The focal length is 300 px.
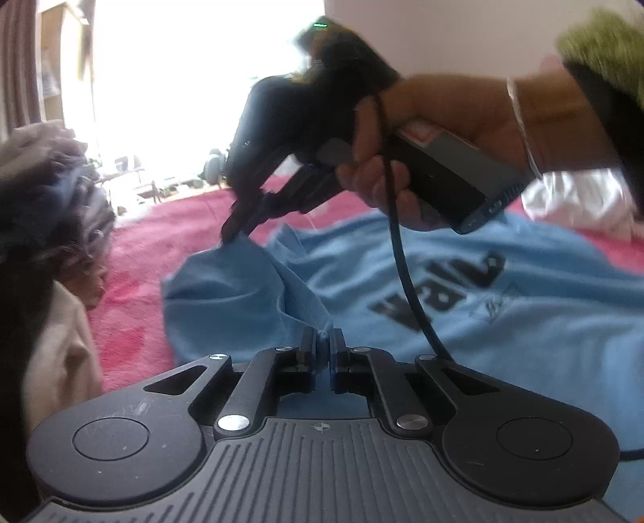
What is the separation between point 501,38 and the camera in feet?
3.638

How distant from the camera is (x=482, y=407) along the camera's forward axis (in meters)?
0.062

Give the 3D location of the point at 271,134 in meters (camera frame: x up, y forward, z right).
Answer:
(0.083, 0.179, -0.034)

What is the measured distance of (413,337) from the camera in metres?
0.186

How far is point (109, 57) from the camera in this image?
155.3cm

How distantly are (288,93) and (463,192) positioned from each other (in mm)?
117

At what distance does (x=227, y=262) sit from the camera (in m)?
0.225

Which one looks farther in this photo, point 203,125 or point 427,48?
point 203,125

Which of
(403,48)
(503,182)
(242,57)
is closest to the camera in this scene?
(503,182)

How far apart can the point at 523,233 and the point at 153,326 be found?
39.4 cm

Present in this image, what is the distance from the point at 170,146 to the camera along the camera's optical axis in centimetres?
245.6

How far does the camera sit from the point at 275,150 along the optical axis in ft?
0.618

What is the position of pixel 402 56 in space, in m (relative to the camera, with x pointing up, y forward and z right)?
(1.304, 1.525, 0.494)

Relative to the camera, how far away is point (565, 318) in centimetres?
17.6

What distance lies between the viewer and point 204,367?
8.4cm

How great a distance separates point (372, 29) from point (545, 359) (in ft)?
6.332

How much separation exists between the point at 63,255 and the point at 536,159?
0.373 m

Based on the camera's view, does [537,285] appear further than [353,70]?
Yes

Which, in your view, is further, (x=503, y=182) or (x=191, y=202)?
(x=191, y=202)

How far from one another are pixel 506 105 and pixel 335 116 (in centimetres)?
10.4

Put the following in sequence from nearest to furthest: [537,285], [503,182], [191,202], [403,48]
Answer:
1. [503,182]
2. [537,285]
3. [191,202]
4. [403,48]

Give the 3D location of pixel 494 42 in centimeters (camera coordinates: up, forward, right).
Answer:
(126.8, 115.9, 97.0)

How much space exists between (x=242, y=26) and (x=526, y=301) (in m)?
3.258
